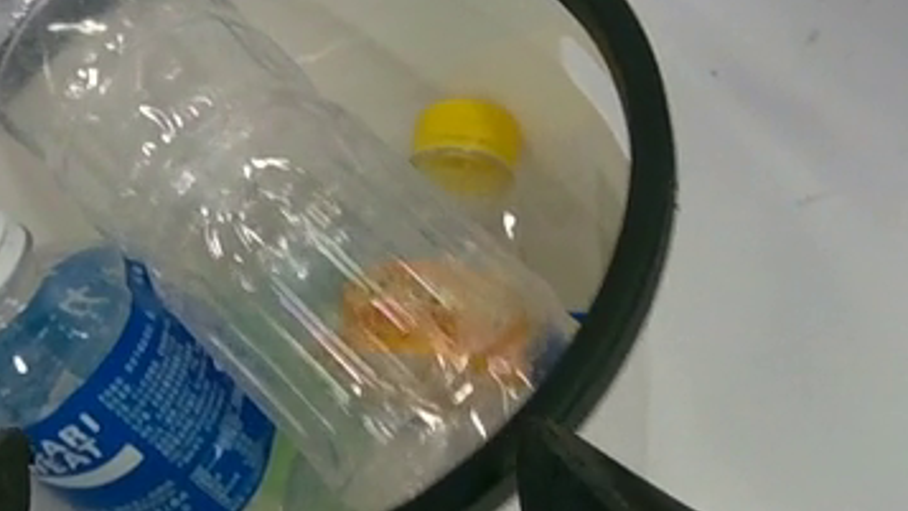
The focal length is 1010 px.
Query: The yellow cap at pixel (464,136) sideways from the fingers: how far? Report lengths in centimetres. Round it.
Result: 5 cm to the right
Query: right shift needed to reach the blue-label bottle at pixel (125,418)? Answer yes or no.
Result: no
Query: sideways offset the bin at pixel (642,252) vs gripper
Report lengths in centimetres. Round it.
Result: 7 cm to the right
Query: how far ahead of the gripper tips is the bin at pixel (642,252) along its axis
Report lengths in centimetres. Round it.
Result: 5 cm
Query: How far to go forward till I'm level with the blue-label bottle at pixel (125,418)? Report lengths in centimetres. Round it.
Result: 5 cm
